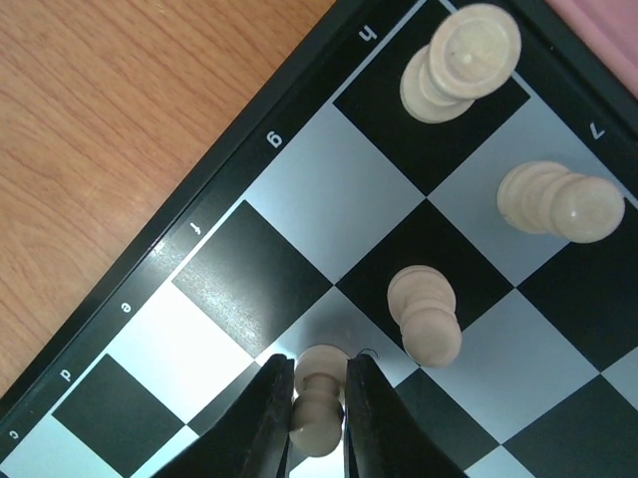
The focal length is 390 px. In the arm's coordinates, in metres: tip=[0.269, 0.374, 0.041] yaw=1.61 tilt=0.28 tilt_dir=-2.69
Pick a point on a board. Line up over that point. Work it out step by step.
Board: at (326, 193)
Spot straight below the gripper: (323, 376)
Gap right in the picture: about 0.000 m
Gap up in the picture: about 0.044 m
Picture right, in the arm's axes = (cos(yaw), sin(yaw)) = (cos(1.61), sin(1.61)) = (-0.039, 0.999)
Picture up, in the arm's axes = (-sin(yaw), cos(yaw)) = (-0.999, -0.039)
Move = gap right * picture right + gap up * picture up = 0.000 * (-0.039, 0.999) + 0.044 * (-0.999, -0.039) = (-0.044, -0.002) m
New position = tip + move = (0.269, 0.374) + (-0.044, -0.002) = (0.225, 0.372) m
Length of the move = sqrt((-0.044)^2 + (-0.002)^2) = 0.044 m
Lined up already (within 0.02 m)? 0.044 >= 0.02, so no
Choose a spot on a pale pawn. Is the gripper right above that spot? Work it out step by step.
Pale pawn: at (543, 198)
Spot straight below the gripper: (323, 376)
Gap right in the picture: about 0.044 m
Gap up in the picture: about 0.044 m
Picture right, in the arm's axes = (cos(yaw), sin(yaw)) = (cos(1.61), sin(1.61)) = (-0.039, 0.999)
Picture up, in the arm's axes = (-sin(yaw), cos(yaw)) = (-0.999, -0.039)
Move = gap right * picture right + gap up * picture up = 0.044 * (-0.039, 0.999) + 0.044 * (-0.999, -0.039) = (-0.046, 0.042) m
New position = tip + move = (0.269, 0.374) + (-0.046, 0.042) = (0.223, 0.416) m
Length of the move = sqrt((-0.046)^2 + 0.042^2) = 0.062 m
Lined up (within 0.02 m)? 0.062 >= 0.02, so no
